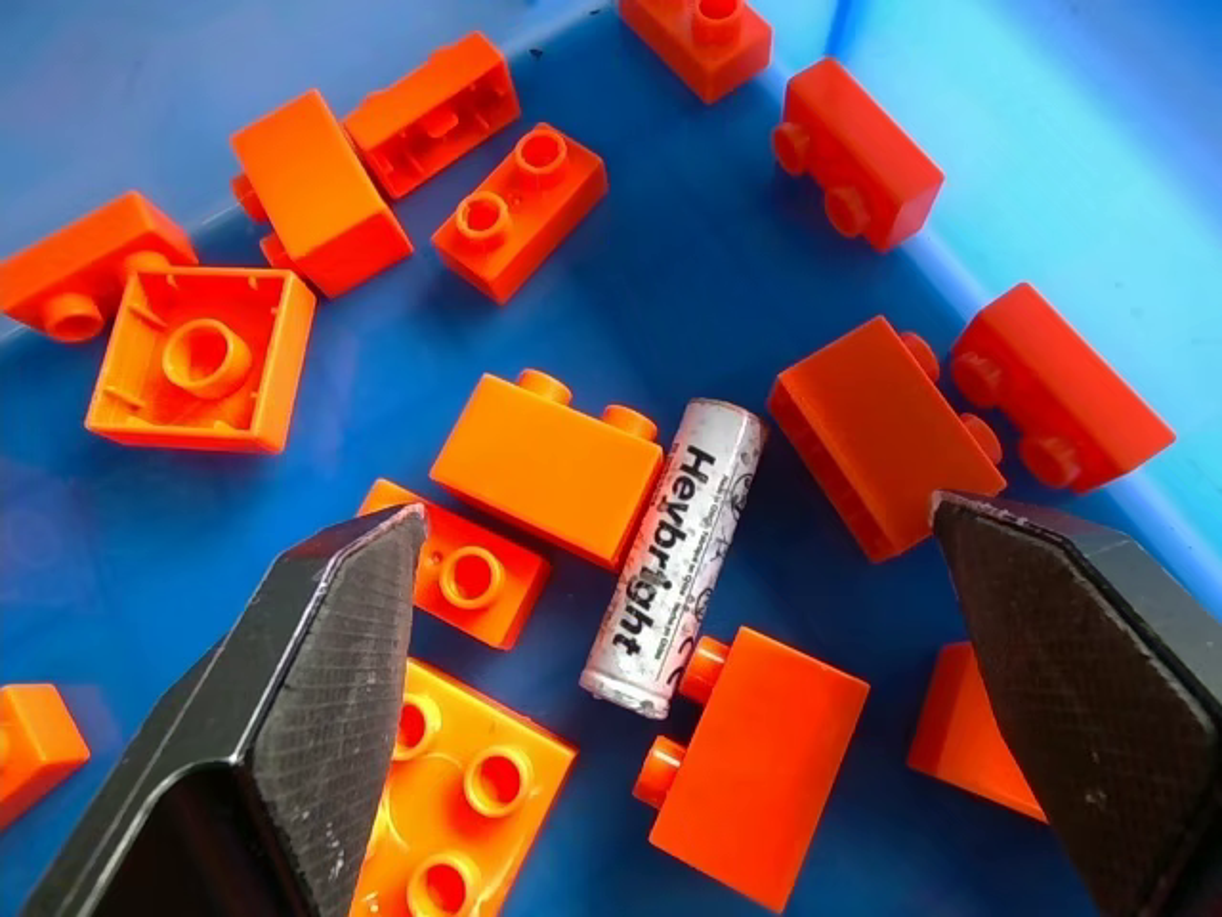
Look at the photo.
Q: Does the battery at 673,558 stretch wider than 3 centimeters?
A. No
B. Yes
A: A. No
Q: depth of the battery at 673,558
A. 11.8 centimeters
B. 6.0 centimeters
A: A. 11.8 centimeters
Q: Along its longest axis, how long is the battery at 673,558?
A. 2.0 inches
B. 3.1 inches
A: A. 2.0 inches
